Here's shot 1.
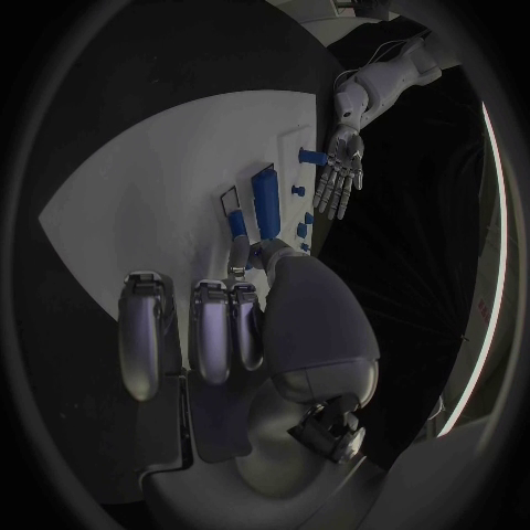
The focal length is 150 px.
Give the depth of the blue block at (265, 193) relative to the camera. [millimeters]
approx. 133 millimeters
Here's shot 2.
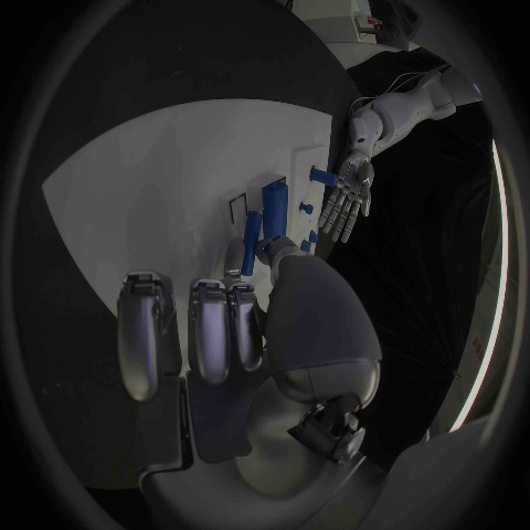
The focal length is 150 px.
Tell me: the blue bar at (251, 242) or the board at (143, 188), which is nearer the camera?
the board
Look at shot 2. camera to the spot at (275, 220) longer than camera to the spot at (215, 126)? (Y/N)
Y
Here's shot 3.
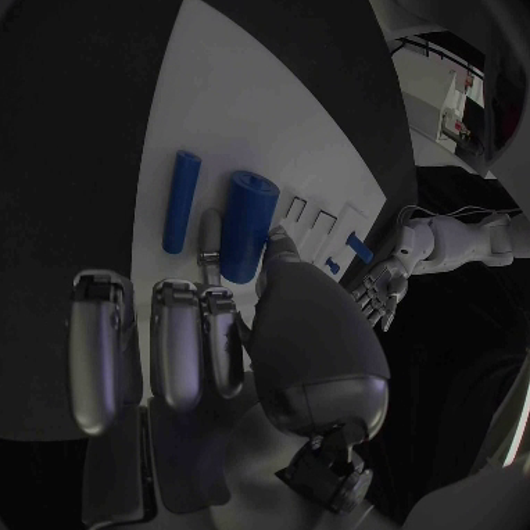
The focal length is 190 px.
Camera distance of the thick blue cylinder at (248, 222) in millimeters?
approx. 105 millimeters
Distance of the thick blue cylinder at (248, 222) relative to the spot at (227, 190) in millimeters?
approx. 25 millimeters
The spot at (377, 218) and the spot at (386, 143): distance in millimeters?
approx. 131 millimeters
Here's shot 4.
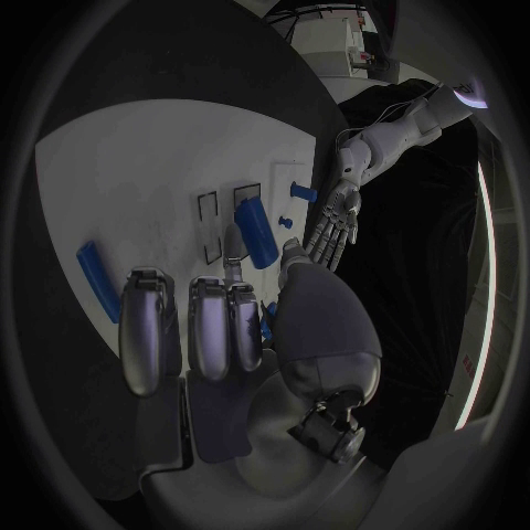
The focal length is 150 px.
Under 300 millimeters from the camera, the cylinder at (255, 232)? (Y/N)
Y
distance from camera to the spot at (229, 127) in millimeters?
approx. 109 millimeters
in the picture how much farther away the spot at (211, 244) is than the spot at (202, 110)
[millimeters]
approx. 51 millimeters
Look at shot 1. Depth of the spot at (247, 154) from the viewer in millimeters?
approx. 133 millimeters
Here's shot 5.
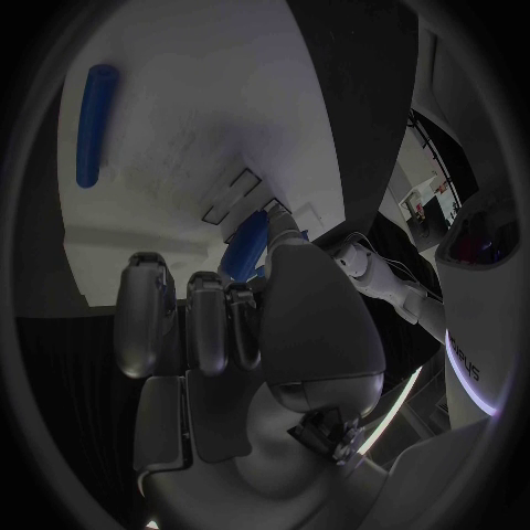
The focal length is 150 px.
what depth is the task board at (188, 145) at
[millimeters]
approx. 72 millimeters
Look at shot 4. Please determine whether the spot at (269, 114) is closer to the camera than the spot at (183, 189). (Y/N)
N
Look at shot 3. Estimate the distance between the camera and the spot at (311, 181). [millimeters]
approx. 152 millimeters
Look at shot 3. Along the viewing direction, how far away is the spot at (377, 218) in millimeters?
approx. 307 millimeters
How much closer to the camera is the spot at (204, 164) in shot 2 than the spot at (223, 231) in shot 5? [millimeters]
44 millimeters
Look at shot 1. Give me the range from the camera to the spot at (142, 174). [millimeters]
approx. 70 millimeters
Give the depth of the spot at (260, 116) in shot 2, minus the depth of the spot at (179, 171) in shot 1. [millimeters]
23 millimeters
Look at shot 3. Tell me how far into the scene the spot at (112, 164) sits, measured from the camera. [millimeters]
approx. 68 millimeters
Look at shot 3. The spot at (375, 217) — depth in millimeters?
approx. 290 millimeters
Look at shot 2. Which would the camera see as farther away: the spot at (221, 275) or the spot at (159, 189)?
the spot at (221, 275)
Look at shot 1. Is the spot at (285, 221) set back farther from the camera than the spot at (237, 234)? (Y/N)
Y
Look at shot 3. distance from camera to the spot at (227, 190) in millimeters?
approx. 113 millimeters
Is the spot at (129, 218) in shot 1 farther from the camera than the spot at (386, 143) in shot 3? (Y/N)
N
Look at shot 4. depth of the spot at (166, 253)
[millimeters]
approx. 104 millimeters
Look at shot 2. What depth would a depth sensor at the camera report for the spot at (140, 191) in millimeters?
approx. 70 millimeters
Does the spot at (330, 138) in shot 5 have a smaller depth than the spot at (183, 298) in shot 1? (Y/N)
Y
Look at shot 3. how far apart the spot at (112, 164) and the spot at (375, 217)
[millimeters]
approx. 346 millimeters
